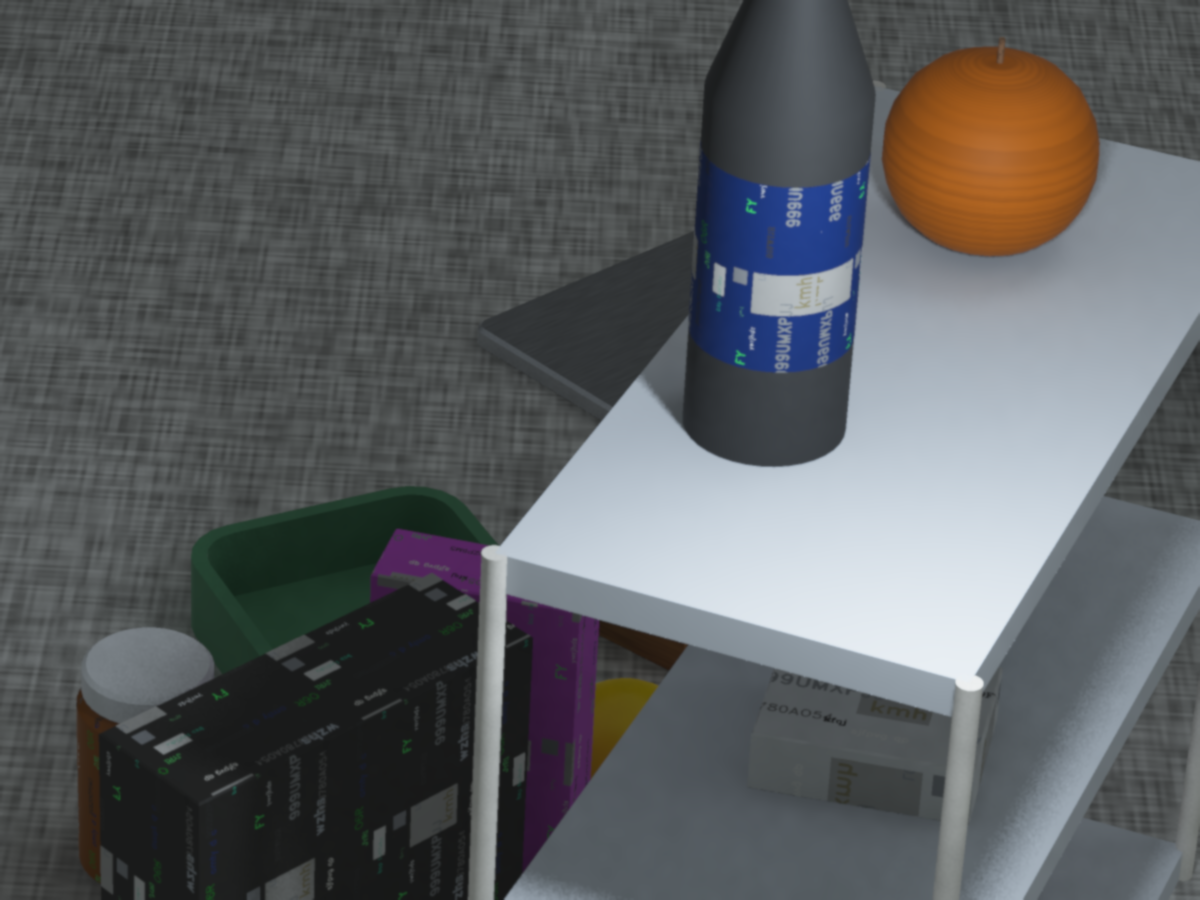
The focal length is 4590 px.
Question: Looking at this photo, is the surface at (91, 214) farther from the camera than the surface at (326, 717)?
Answer: yes

Question: Compared with the surface at (405, 343), is the surface at (781, 14) closer to the camera?
Answer: yes

Question: Let me know whether the surface at (674, 888) is farther from the camera than 10 feet.
Answer: no

Question: The surface at (405, 343) from the surface at (326, 717), distance? Roughly is fine.
Answer: about 2 feet

Question: In this picture, how far from the camera is the surface at (457, 529)? Roughly is fine.
Answer: about 7 feet

Question: How much distance lies between the surface at (781, 14) and the surface at (457, 529), point to point? Roughly is fine.
Answer: about 2 feet

Question: Distance of the surface at (546, 637) from the lens? Roughly is fine.
Answer: about 6 feet

Question: Let me check the distance from the surface at (91, 214) to the surface at (674, 888). Roughly is fine.
Answer: about 3 feet

